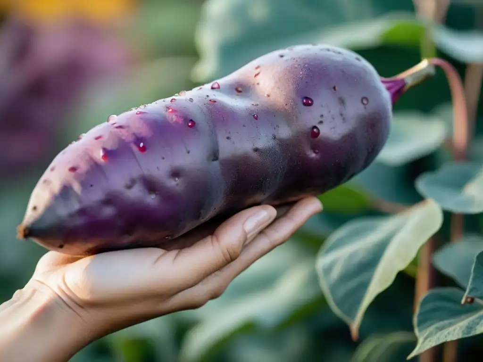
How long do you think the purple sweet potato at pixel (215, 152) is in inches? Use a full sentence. From one end to the other, the purple sweet potato at pixel (215, 152) is roughly 8.8 inches.
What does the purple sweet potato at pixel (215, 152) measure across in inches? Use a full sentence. The real-world width of the purple sweet potato at pixel (215, 152) is close to 2.7 inches.
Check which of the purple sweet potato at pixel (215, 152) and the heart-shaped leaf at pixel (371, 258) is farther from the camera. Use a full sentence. Between the purple sweet potato at pixel (215, 152) and the heart-shaped leaf at pixel (371, 258), the greater distance from the camera belongs to the heart-shaped leaf.
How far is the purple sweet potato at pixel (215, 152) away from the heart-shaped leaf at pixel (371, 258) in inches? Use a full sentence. Measured in 3D, the distance from the purple sweet potato at pixel (215, 152) to the heart-shaped leaf at pixel (371, 258) is 6.1 inches.
